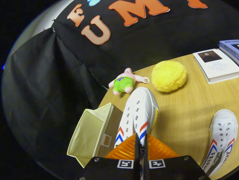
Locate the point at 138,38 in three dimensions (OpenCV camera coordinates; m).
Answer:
(0.124, -0.466, 0.655)

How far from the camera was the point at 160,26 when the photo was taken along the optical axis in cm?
49.2

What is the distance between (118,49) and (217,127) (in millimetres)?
916

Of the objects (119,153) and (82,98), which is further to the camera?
(82,98)

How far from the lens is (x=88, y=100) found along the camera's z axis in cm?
115.4

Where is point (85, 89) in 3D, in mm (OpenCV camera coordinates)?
(-433, -8, 1155)

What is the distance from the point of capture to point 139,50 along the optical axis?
29.09 inches

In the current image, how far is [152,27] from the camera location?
1.740 ft

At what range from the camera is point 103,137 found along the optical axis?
8.70 inches

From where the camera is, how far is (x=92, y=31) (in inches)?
30.91

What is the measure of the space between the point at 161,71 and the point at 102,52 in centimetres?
77.5

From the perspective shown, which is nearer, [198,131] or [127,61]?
[198,131]

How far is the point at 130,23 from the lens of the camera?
0.572 m

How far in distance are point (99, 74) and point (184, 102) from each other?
1.043 meters

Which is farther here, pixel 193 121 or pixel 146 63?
pixel 146 63

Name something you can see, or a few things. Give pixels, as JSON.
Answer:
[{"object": "held shoe", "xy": [139, 111]}]

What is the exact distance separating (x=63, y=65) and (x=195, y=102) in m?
1.279

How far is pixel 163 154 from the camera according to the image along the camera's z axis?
2.73 inches
